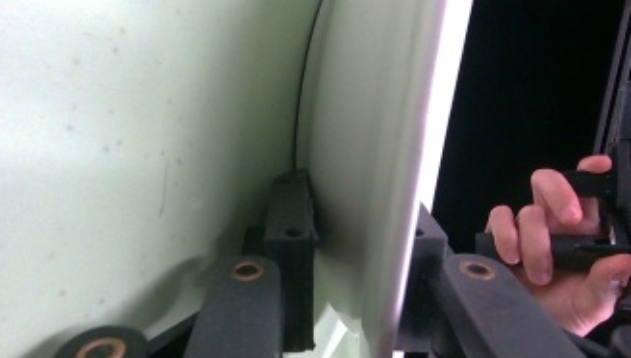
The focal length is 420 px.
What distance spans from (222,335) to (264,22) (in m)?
0.064

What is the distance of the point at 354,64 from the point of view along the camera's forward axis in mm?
80

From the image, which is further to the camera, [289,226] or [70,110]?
[289,226]

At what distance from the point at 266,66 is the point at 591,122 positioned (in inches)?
40.36

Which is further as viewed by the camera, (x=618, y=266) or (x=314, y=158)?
(x=618, y=266)

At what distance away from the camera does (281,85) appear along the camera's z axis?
9.7 cm

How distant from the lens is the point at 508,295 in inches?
2.53

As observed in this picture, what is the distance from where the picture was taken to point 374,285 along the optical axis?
0.074 meters

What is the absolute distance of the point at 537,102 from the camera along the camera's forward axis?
920 millimetres

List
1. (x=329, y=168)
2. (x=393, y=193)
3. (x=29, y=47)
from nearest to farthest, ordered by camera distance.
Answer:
(x=29, y=47)
(x=393, y=193)
(x=329, y=168)

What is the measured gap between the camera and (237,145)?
3.44 inches

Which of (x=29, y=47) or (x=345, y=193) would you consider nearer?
(x=29, y=47)

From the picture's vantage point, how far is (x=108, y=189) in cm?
5.6

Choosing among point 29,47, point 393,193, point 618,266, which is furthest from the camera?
point 618,266

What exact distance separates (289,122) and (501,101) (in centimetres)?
94.7

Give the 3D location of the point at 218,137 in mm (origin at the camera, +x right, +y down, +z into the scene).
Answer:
(-19, -8, 80)

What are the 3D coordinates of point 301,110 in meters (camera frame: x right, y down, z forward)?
(-0.003, -0.016, 0.099)

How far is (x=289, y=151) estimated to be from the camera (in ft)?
0.327

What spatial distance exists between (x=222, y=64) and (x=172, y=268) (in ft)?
0.125

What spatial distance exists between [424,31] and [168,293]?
0.059 m

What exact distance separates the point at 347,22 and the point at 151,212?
5.2 cm

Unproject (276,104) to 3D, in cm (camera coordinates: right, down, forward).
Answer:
(-1.0, -1.8, 10.1)

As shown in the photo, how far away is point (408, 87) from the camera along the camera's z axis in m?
0.063
